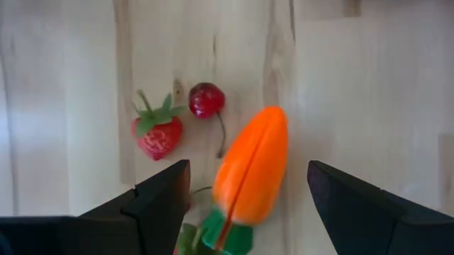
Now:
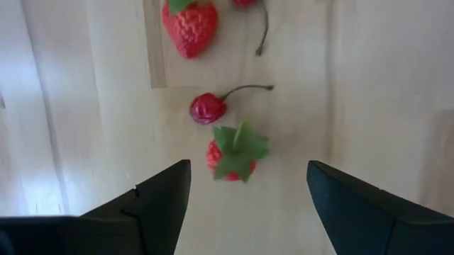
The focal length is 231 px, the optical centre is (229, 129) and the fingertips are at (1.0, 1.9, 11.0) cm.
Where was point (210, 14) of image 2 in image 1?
[172, 131]
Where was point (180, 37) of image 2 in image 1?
[147, 149]
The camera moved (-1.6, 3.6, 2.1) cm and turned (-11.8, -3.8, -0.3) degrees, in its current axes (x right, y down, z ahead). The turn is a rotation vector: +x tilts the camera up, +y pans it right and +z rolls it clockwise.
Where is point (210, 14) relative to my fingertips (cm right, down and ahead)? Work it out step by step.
In image 1: (172, 131)
Lens distortion: small
With the camera's turn undone = (172, 131) rotated by (11.8, 3.8, 0.3) degrees = (187, 83)
Parallax in y = 83 - 14 = 69 px
Pixels from centre = 83 - 129 = -46 px
Depth = (focal length × move down - pixels from centre × move ahead) / parallax = (231 × 3.6 - (-46) × 2.1) / 69 = (831.6 - (-96.6)) / 69 = 928.2 / 69 = 13.5 cm
Right of the camera = (x - centre x) × depth / focal length = (210 - 229) × 13.5 / 231 = -1.1 cm
Down from the camera = (y - centre y) × depth / focal length = (14 - 129) × 13.5 / 231 = -6.7 cm
Offset = (right, down, depth) - fingertips = (-1.1, -6.7, 13.5) - (1.0, 1.9, 11.0) = (-2.1, -8.6, 2.5) cm
Between the fingers? no
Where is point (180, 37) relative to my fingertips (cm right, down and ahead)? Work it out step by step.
In image 1: (147, 149)
Lens distortion: small
With the camera's turn undone = (147, 149) rotated by (11.8, 3.8, 0.3) degrees = (164, 101)
Parallax in y = 101 - 37 = 64 px
Pixels from centre = 101 - 129 = -28 px
Depth = (focal length × move down - pixels from centre × move ahead) / parallax = (231 × 3.6 - (-28) × 2.1) / 64 = (831.6 - (-58.8)) / 64 = 890.4 / 64 = 13.9 cm
Right of the camera = (x - centre x) × depth / focal length = (180 - 229) × 13.9 / 231 = -2.9 cm
Down from the camera = (y - centre y) × depth / focal length = (37 - 129) × 13.9 / 231 = -5.5 cm
Offset = (right, down, depth) - fingertips = (-2.9, -5.5, 13.9) - (1.0, 1.9, 11.0) = (-3.9, -7.4, 2.9) cm
Between the fingers? no
